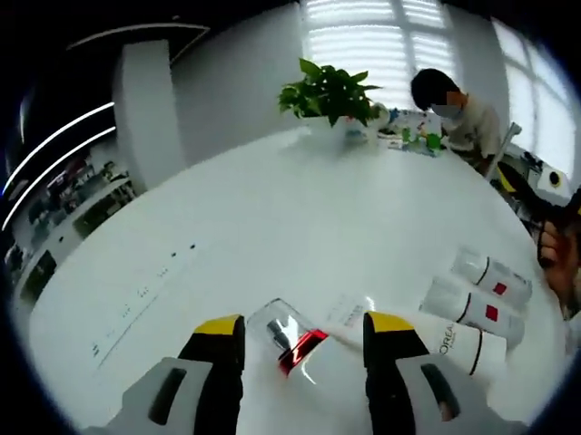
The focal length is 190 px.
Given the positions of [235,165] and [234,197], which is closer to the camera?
[234,197]

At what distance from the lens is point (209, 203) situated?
0.38 metres

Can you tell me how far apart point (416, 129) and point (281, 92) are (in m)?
0.62

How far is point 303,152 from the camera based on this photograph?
2.095 feet

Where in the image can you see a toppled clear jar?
(292, 333)

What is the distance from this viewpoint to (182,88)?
2.08m

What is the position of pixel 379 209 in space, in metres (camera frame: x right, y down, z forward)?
(0.125, -0.031, 0.287)

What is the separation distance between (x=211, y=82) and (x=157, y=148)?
1.27 metres

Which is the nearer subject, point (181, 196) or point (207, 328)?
point (207, 328)

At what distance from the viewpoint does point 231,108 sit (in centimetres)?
215.1

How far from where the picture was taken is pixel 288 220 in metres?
0.29

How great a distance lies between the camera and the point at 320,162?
522mm

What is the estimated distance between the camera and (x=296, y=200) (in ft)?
1.11

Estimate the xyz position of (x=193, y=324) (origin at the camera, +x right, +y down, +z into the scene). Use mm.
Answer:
(-104, 94, 151)

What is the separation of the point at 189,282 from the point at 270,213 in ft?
0.55

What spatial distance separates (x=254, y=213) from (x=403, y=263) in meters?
0.24

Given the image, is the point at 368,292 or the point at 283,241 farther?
the point at 283,241

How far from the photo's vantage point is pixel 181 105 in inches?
86.37
